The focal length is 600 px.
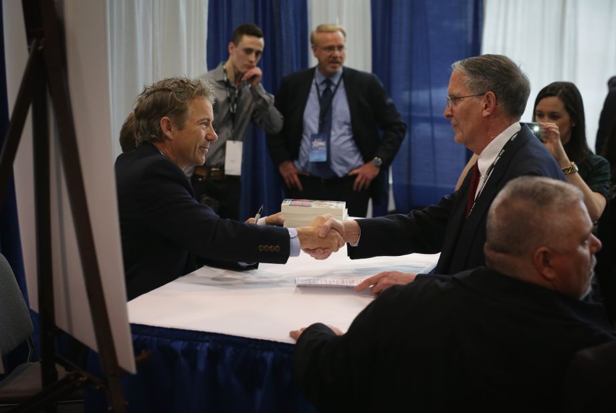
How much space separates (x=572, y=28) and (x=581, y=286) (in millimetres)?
4699

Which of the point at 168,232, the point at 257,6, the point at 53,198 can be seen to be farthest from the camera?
the point at 257,6

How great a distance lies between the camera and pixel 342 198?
4.65m

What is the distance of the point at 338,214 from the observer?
2.65 m

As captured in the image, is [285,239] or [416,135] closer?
[285,239]

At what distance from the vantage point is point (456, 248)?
6.72 feet

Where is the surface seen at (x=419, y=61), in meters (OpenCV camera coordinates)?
(0.97, -1.27, 5.24)

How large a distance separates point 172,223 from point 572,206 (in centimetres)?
131

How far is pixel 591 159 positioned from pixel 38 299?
111 inches

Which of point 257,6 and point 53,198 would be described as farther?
point 257,6

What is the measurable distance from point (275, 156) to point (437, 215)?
2386mm

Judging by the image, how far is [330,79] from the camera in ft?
15.2

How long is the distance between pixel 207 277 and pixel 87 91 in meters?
1.13

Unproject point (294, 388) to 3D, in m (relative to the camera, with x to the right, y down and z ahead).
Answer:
(-0.04, 0.50, 1.65)

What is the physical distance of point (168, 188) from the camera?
2.09 m

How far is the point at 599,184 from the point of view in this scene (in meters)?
3.14

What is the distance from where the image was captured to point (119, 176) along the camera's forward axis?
6.92ft

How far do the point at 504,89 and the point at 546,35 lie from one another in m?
3.59

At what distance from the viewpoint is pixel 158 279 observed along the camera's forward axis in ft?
6.95

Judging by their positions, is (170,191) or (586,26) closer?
(170,191)

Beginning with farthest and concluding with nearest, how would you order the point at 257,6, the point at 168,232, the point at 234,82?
the point at 257,6, the point at 234,82, the point at 168,232

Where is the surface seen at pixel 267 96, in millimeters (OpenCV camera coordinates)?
(-303, -818, 4477)

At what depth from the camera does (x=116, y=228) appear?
3.81 ft
